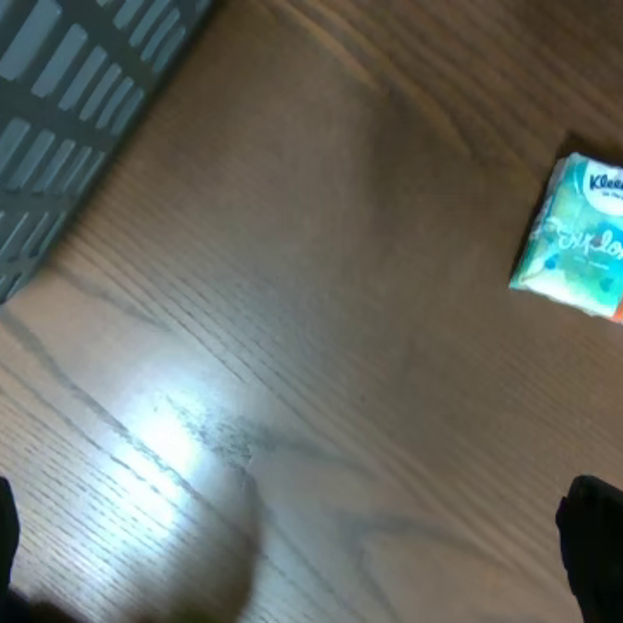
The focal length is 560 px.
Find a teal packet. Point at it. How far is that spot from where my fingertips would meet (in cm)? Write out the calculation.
Where the fingertips would meet: pixel (277, 511), depth ≈ 9.5 cm
Teal packet: pixel (603, 201), depth ≈ 28.4 cm
Ahead = object depth - fingertip depth = 28.4 - 9.5 = 18.9 cm
Right of the fingertips ≈ 16.3 cm
Down from the fingertips ≈ -9.0 cm
Total distance = sqrt(ahead^2 + right^2 + down^2) = sqrt(18.9^2 + 16.3^2 + (-9.0)^2) = 26.5 cm
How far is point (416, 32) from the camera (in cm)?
31.0
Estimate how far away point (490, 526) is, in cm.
33.5
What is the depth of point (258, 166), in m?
0.32
